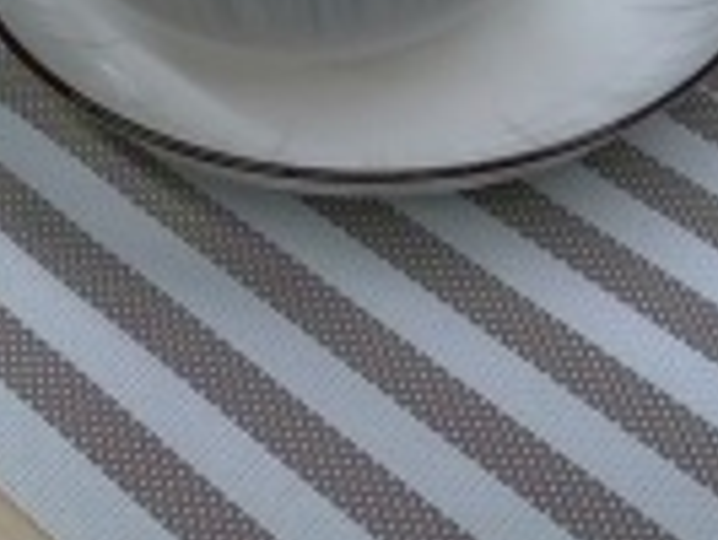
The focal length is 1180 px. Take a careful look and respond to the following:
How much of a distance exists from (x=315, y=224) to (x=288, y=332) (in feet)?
0.084

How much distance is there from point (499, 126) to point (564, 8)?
1.60 inches

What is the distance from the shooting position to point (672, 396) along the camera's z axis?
22.2cm

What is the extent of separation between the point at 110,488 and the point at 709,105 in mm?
151

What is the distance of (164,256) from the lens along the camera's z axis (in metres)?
0.238

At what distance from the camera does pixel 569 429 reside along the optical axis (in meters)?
0.219

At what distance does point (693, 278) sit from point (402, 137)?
65 mm

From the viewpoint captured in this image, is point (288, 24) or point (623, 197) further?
point (623, 197)

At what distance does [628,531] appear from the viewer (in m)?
0.209

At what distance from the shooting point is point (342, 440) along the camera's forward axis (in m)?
0.218

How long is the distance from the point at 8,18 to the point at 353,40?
71 mm

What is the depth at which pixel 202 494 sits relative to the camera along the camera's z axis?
0.696 feet

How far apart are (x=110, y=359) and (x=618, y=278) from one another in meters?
0.101

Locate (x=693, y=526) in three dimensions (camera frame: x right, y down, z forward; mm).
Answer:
(59, 45, 209)

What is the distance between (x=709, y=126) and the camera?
0.839 ft

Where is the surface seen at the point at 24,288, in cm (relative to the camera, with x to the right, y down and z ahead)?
(-6.7, 0.4, 23.4)

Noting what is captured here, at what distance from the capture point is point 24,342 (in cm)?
22.8

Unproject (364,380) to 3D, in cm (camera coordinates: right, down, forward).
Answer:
(0.1, 2.1, 22.4)

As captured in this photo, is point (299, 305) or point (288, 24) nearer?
point (288, 24)

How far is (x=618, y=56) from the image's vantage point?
252 millimetres
